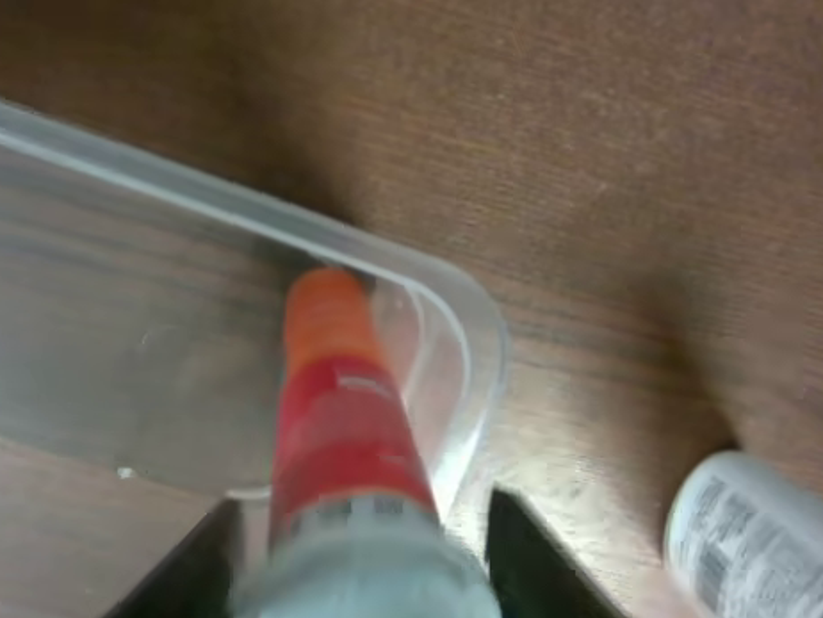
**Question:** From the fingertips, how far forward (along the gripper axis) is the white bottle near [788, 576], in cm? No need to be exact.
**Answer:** 6 cm from the fingertips.

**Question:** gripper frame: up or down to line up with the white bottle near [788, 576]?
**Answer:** It's down.

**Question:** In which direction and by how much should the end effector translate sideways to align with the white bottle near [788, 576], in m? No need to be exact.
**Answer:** From here, 0.14 m to the right.

